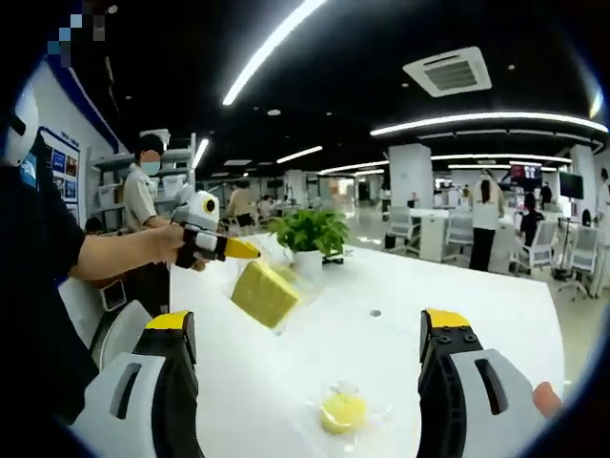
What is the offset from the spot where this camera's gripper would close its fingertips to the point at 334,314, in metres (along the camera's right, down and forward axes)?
(0.076, 0.230, 0.476)

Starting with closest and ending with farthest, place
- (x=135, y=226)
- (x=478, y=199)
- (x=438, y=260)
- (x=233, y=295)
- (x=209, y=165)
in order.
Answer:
(x=233, y=295)
(x=135, y=226)
(x=478, y=199)
(x=438, y=260)
(x=209, y=165)

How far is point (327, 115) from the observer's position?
139.67 inches

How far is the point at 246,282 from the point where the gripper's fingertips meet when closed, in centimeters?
16.8

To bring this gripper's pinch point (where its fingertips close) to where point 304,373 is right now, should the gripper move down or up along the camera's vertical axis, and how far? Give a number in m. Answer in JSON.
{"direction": "down", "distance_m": 0.275}

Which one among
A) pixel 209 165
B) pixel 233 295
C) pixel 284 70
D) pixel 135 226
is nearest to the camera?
pixel 233 295

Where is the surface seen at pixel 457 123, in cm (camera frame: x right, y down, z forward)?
(346.1, -234.5, 320.4)

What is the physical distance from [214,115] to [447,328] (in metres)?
4.002

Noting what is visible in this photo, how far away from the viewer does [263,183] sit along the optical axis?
19.246ft

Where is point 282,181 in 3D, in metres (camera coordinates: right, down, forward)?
(-0.726, -1.321, 5.914)

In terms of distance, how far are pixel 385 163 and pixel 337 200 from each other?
187.5cm

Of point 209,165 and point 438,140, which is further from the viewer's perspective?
point 209,165

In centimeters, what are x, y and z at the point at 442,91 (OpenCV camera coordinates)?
(172.8, -171.5, 169.2)

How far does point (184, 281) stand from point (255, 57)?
83.46 inches

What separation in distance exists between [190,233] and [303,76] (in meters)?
2.881

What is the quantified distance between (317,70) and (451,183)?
17.846ft

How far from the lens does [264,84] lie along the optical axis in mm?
2381

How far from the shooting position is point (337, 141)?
4991 millimetres

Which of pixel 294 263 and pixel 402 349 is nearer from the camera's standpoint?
pixel 402 349

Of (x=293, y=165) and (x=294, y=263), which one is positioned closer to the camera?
(x=294, y=263)

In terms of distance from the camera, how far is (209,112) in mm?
2832

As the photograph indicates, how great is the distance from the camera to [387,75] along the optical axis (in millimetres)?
2031

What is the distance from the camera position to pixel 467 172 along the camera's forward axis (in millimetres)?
4731

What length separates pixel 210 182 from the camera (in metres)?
5.521

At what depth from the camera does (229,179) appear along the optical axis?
18.815 ft

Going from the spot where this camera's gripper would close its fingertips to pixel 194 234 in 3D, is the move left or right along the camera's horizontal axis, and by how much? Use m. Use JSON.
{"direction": "left", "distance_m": 0.184}

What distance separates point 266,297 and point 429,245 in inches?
123.95
